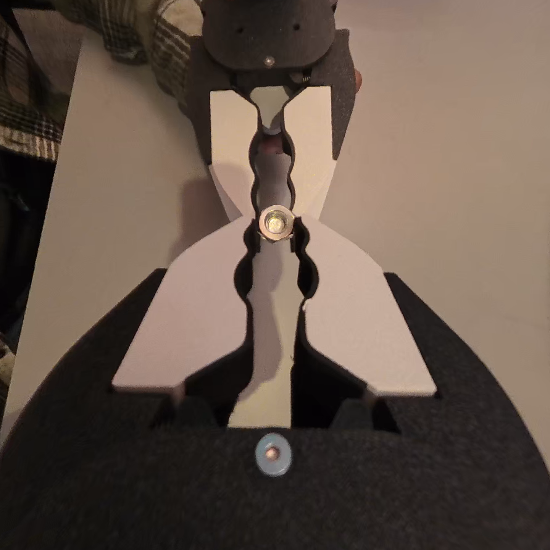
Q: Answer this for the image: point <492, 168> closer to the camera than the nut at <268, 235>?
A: no
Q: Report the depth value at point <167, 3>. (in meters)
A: 0.215
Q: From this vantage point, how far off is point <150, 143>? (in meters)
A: 0.283
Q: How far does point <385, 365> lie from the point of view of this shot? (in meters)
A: 0.070
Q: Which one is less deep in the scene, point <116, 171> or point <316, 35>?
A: point <316, 35>
